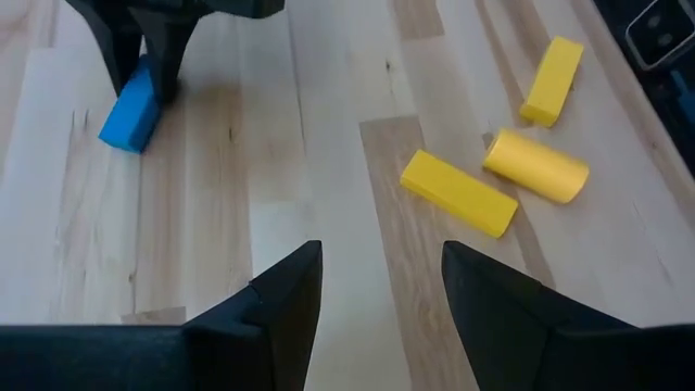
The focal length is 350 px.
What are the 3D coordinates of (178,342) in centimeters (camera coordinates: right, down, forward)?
(-1.7, 1.4, 3.4)

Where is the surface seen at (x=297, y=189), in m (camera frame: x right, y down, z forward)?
(-0.038, -0.007, 0.249)

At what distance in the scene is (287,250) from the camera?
0.766 ft

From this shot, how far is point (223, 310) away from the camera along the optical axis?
6.4 cm

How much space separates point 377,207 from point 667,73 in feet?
0.804

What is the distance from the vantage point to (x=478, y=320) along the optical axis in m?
0.082

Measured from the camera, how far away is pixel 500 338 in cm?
7.3

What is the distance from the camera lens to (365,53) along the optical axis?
0.960 ft

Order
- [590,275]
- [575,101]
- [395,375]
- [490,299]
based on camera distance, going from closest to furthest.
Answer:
1. [490,299]
2. [395,375]
3. [590,275]
4. [575,101]

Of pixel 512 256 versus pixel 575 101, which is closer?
pixel 512 256

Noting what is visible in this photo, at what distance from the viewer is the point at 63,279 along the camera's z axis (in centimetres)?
22.6

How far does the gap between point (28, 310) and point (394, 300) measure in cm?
23.1

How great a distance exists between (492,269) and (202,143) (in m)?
0.236

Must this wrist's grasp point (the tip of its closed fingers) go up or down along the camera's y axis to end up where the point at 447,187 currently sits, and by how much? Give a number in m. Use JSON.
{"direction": "up", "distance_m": 0.027}

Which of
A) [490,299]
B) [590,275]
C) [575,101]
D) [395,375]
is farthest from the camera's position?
[575,101]

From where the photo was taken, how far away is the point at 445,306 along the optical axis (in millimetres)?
220

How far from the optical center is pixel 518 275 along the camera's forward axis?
0.082m

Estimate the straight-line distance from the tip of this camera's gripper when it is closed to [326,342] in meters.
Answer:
0.126

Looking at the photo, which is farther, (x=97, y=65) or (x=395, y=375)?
(x=97, y=65)

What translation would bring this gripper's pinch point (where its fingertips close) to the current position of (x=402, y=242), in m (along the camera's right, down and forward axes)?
(0.024, 0.010, 0.126)

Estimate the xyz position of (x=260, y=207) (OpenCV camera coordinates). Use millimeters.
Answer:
(-63, 6, 244)

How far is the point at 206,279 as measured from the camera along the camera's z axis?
22.6 centimetres

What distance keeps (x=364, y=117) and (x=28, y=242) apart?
248 mm

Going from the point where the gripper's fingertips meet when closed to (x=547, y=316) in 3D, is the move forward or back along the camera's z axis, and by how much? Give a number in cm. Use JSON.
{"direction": "back", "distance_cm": 4.8}

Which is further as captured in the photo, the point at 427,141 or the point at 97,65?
the point at 97,65

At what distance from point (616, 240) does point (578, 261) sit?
0.032 m
